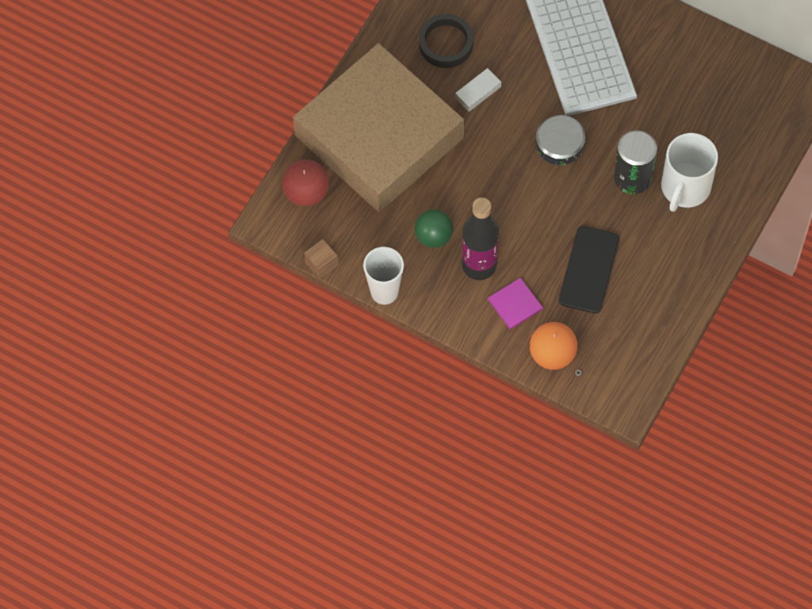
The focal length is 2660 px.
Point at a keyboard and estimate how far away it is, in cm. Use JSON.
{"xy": [582, 54], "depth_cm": 471.1}
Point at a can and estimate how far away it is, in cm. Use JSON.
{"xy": [635, 162], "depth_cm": 450.6}
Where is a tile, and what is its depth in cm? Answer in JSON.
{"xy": [515, 304], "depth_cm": 452.7}
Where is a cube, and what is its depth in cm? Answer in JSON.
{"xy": [321, 258], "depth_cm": 452.8}
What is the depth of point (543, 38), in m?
4.72
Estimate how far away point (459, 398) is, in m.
5.37
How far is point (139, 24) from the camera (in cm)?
572.4
